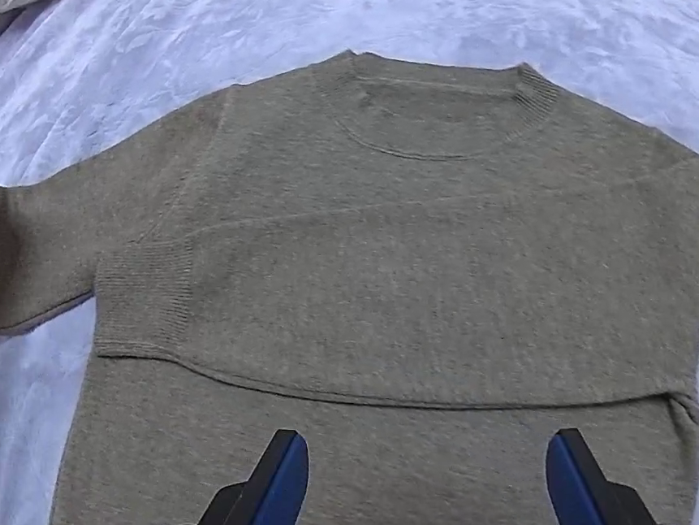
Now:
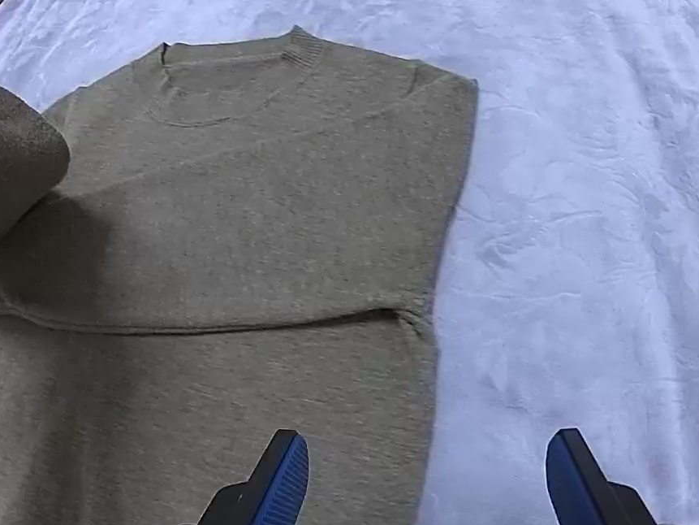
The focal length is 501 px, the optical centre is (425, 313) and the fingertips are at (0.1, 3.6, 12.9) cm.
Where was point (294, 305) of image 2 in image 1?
[582, 386]
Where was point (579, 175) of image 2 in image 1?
out of view
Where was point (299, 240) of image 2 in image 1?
[574, 313]
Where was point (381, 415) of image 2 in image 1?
[652, 493]
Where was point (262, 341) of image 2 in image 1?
[537, 421]
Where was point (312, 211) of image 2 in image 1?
[582, 283]
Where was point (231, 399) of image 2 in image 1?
[505, 482]
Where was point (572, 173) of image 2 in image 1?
out of view
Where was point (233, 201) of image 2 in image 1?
[490, 259]
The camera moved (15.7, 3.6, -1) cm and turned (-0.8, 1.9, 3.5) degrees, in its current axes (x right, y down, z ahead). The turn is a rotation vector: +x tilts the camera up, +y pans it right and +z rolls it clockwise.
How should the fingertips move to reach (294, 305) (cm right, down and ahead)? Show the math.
In image 1: (582, 386)
Lens distortion: small
Without the rotation = (582, 386) rotated by (0.8, -1.9, -3.5) degrees = (568, 369)
Disparity in x = 568 − 294 = 274 px
Pixels from centre = 568 − 425 = 143 px
Depth = (focal length × move right − pixels from centre × move ahead) ÷ disparity = (501 × 15.7 − 143 × (-1)) ÷ 274 = (7865.7 − (-143)) ÷ 274 = 8008.7 ÷ 274 = 29.2 cm
Right of the camera ≈ -7.8 cm
Down from the camera ≈ -0.5 cm
Offset = (right, down, depth) − fingertips = (-7.8, -0.5, 29.2) − (0.1, 3.6, 12.9) = (-7.9, -4.1, 16.3) cm
Between the fingers? no
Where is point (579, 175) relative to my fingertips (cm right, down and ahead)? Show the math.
In image 1: out of view, so can't triangulate
Depth ≈ 31.9 cm
Right of the camera ≈ 10.4 cm
Down from the camera ≈ -9.4 cm
Offset = (right, down, depth) − fingertips = (10.4, -9.4, 31.9) − (0.1, 3.6, 12.9) = (10.3, -13.0, 19.0) cm
Between the fingers? no
